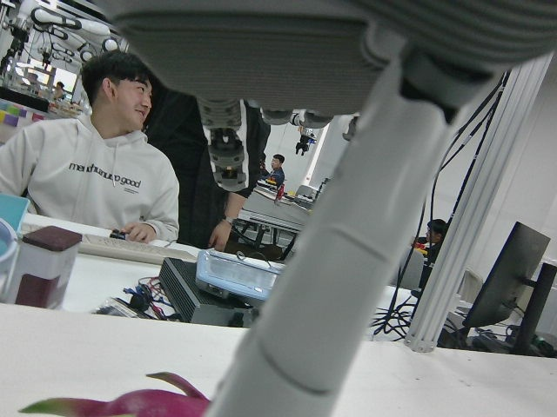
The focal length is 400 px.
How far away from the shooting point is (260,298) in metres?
0.791

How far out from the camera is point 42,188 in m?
1.135

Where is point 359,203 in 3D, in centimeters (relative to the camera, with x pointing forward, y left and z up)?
(6.6, -1.3, 0.1)

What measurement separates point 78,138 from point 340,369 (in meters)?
1.307

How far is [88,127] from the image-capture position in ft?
3.999

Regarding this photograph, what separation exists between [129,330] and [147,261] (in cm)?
51.4

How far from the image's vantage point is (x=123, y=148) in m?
1.257

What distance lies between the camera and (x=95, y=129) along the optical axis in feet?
4.015

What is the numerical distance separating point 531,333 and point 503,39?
4.559ft

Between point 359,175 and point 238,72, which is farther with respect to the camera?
point 238,72

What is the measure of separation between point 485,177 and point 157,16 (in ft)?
2.700

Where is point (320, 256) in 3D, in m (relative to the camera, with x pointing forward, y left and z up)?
(0.066, -0.007, -0.008)

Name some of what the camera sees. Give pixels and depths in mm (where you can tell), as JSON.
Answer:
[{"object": "seated person", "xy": [96, 165], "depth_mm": 1200}, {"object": "fruit", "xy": [130, 405]}]

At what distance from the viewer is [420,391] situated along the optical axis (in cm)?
65.5

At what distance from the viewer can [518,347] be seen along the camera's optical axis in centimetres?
120.3

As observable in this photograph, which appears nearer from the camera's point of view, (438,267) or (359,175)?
(359,175)

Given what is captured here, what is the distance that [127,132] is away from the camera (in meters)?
1.260

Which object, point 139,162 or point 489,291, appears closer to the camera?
point 489,291
